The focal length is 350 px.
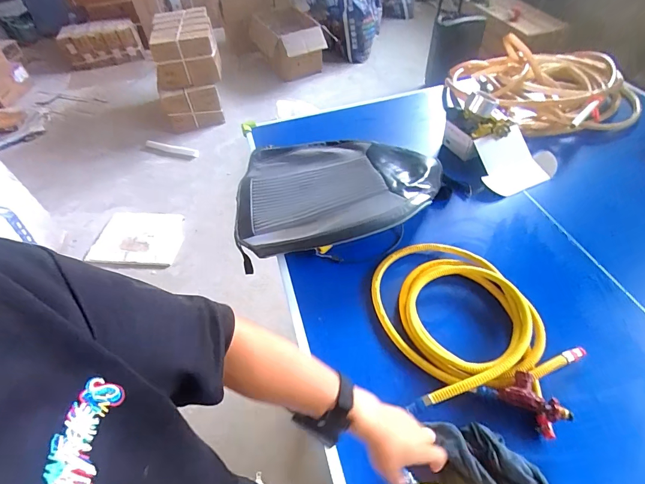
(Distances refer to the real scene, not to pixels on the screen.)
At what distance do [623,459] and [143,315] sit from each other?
0.839m

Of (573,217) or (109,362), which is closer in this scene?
(109,362)

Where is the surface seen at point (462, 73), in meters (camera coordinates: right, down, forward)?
(0.661, -0.797, 1.653)

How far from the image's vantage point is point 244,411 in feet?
4.235

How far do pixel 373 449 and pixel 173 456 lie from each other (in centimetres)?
28.1

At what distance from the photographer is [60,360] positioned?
8.01 inches

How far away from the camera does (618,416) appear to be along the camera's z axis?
679 millimetres

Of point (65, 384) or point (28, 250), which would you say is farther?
point (28, 250)

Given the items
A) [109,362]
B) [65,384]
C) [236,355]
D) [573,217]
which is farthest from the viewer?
[573,217]

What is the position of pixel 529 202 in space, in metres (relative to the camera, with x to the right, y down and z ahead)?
(0.598, -0.115, 1.013)

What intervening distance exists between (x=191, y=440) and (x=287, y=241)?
0.620 meters

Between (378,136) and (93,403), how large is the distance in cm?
140.0

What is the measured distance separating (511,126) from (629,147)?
47.4 centimetres

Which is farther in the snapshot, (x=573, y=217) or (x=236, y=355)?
(x=573, y=217)

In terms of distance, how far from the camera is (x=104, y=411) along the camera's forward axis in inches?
8.81

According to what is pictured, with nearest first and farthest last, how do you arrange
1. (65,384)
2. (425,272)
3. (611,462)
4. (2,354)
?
1. (2,354)
2. (65,384)
3. (611,462)
4. (425,272)

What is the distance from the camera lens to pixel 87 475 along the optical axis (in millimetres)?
196

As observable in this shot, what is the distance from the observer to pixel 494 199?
1.070m

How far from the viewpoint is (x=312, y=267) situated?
920 millimetres

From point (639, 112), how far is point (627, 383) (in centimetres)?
114.4

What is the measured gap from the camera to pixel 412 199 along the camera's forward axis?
3.139ft

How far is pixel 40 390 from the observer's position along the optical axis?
0.189 m

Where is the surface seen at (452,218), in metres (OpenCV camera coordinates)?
(0.387, -0.070, 1.041)
